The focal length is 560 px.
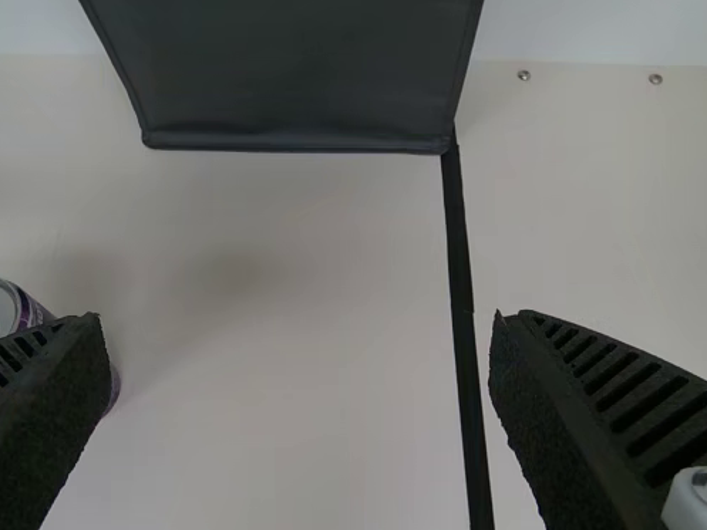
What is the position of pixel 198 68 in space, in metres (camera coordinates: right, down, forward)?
(-0.128, -0.161, 0.464)

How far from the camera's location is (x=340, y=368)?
445mm

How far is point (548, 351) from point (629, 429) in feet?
0.07

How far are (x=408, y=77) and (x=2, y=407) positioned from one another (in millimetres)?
447

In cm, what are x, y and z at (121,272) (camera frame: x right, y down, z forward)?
(-20.1, 0.6, 48.0)

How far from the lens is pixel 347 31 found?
43.4cm

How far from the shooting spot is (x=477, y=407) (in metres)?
0.43

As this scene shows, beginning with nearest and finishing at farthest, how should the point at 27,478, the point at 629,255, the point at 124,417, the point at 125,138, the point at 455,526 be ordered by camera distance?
the point at 27,478 < the point at 455,526 < the point at 124,417 < the point at 629,255 < the point at 125,138

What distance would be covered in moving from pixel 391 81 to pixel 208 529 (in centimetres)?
38.1

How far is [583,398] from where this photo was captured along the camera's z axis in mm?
85

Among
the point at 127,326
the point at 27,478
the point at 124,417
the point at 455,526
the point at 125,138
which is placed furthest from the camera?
the point at 125,138

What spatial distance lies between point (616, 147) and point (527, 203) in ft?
0.40

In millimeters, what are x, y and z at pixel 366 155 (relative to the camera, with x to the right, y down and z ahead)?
(12, -105, 546)

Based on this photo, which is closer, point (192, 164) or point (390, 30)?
point (390, 30)

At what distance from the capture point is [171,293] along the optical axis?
0.47 m

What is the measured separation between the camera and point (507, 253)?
0.50 m

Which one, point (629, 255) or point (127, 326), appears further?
point (629, 255)

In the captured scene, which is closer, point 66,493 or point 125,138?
point 66,493

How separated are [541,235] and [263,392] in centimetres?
28.2

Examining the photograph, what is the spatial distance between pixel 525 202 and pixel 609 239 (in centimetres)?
8.1

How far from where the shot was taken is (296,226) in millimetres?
506

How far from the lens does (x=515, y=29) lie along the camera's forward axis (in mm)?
578

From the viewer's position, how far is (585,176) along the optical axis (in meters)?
0.54
